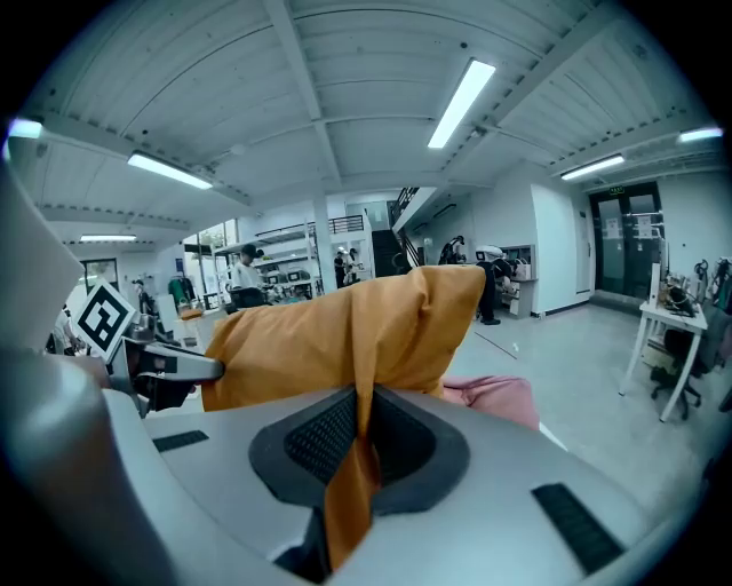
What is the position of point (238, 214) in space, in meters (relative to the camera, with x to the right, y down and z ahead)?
(-2.661, -1.751, 2.883)

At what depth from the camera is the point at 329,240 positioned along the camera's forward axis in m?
2.98

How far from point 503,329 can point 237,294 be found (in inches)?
134.40

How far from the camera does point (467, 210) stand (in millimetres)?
3723

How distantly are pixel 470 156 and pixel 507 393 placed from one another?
3.07m

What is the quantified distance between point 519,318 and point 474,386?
10.893 feet

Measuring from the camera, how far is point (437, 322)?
0.376 ft

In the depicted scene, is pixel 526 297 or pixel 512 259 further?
pixel 512 259

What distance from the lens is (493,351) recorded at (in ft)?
5.87

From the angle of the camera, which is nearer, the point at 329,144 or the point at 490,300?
the point at 329,144

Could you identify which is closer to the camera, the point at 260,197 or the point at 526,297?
the point at 526,297

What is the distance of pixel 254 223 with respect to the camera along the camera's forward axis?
19.645 feet

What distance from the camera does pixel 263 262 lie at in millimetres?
2446

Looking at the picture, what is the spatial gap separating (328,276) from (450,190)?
3.48m

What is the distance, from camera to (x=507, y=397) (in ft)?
0.76

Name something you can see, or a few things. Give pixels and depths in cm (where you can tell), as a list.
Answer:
- pillow (344, 326)
- seat (494, 397): 24.4 cm

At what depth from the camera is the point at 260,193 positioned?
2.74m

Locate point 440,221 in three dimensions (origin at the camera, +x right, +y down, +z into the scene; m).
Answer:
(2.357, -2.465, 4.966)
